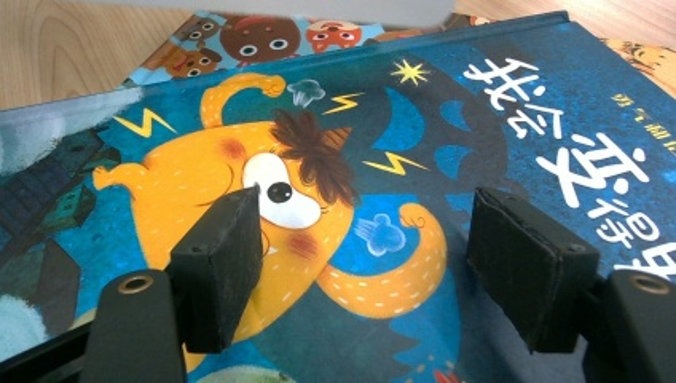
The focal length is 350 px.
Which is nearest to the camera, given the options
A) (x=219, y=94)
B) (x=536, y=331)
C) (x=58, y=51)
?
(x=536, y=331)

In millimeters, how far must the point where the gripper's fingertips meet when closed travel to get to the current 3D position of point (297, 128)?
45

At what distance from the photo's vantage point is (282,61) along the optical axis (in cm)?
15.9

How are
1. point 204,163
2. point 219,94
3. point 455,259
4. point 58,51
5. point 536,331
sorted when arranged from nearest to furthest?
1. point 536,331
2. point 455,259
3. point 204,163
4. point 219,94
5. point 58,51

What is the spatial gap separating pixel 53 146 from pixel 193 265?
11.2 cm

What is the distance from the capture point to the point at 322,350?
91mm

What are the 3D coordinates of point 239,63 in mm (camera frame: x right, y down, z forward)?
(-48, -63, 171)

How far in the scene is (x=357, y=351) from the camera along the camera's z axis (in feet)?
0.297

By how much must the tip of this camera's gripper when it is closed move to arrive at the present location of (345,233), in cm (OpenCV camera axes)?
(-0.6, 0.7, -0.3)

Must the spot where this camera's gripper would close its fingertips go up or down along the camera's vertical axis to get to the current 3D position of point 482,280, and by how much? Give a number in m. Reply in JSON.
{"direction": "down", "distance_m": 0.018}

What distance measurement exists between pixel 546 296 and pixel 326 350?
54 mm

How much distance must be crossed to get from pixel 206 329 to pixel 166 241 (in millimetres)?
53

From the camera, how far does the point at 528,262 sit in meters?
0.069

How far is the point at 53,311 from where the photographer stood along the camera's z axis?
0.316 ft

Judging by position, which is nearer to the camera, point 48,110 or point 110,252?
point 110,252

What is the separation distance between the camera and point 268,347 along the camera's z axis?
9.1cm

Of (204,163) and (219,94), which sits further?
(219,94)

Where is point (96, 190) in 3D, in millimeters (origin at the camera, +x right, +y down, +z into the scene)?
(-83, 0, 119)

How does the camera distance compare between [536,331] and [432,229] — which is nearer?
[536,331]

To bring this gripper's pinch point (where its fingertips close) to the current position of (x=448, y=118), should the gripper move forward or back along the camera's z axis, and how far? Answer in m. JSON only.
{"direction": "forward", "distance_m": 0.026}

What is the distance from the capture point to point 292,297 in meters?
0.098

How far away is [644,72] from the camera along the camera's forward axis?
167 millimetres

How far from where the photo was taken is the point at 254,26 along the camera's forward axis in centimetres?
19.0

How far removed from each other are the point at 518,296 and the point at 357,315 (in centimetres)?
4.2

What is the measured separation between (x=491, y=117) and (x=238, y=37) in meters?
0.134

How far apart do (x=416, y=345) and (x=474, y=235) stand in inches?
1.29

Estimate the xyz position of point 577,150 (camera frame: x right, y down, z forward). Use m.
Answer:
(0.090, -0.015, 0.129)
